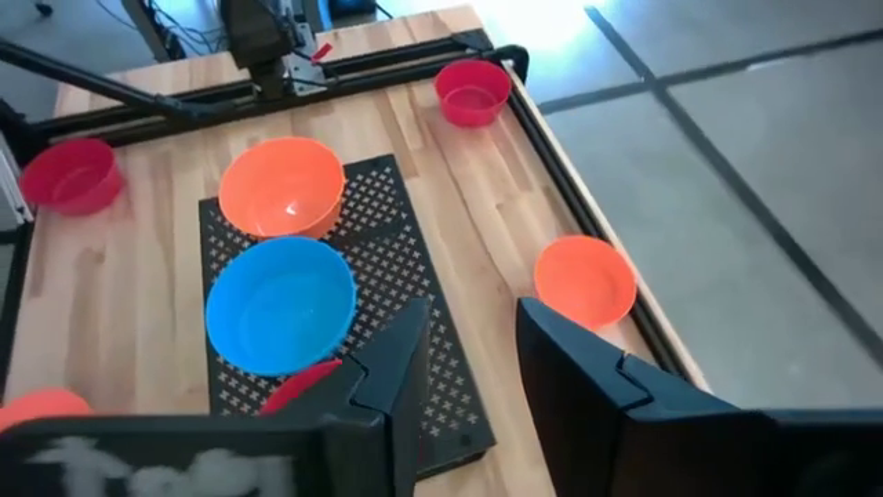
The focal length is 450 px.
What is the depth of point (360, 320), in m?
0.41
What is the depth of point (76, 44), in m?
2.21
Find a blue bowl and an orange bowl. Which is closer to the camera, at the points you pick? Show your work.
Blue bowl: at (280, 308), depth ≈ 39.9 cm
Orange bowl: at (280, 193), depth ≈ 48.0 cm
Comparison: 39.9 < 48.0
Closer to the camera: blue bowl
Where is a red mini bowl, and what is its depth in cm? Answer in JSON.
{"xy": [72, 178], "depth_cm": 65.1}
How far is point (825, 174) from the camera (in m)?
1.74
